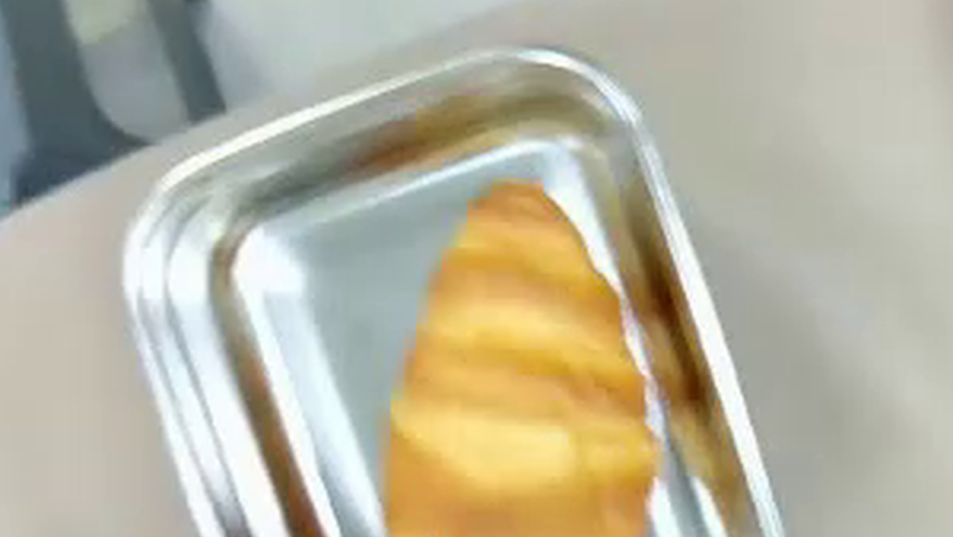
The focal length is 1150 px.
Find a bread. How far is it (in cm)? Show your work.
Position in the image: (522, 455)
Opposite edges: (389, 462), (655, 462)
Span in the image = 655 - 389 = 266 px
Real span ≈ 6.5 cm
Distance = focal length × real span / span in the image = 1150 × 6.5 / 266 = 28.1 cm
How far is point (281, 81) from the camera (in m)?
1.198
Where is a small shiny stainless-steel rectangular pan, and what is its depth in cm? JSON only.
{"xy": [284, 255], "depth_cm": 30.9}
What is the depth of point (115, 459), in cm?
32.2
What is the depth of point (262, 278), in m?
0.309
